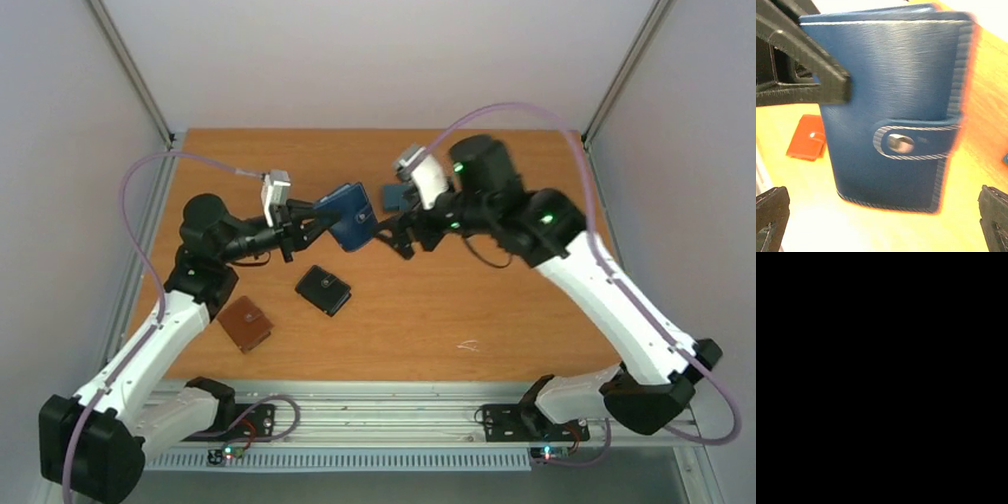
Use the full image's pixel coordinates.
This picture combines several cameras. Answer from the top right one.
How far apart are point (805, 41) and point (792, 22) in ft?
0.041

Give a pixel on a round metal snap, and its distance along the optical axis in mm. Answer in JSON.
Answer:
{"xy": [899, 143], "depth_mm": 92}

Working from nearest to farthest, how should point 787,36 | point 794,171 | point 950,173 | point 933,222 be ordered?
1. point 787,36
2. point 933,222
3. point 950,173
4. point 794,171

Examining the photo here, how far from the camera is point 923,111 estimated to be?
0.279 feet

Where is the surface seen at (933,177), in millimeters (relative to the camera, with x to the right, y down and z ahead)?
(24, 24, 98)

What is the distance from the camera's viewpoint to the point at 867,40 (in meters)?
0.082

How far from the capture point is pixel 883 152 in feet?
0.319

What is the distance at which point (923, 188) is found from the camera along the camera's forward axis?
4.04 inches

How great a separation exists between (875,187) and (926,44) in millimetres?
75

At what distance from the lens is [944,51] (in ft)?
0.243

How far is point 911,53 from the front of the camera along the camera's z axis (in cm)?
7.7

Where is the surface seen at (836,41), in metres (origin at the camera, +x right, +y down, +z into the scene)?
(-0.020, -0.038, 0.092)

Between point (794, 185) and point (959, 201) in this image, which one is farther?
point (794, 185)

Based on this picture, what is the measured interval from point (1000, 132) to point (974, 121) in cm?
5.8

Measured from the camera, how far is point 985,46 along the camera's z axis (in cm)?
56.9

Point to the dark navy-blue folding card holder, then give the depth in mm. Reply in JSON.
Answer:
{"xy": [889, 94], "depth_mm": 87}

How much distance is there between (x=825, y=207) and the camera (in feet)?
1.338

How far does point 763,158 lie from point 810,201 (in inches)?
6.24

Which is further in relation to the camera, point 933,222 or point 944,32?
point 933,222
